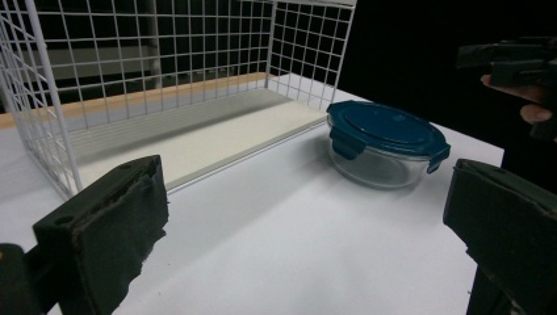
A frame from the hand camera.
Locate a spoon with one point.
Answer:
Spoon not found.
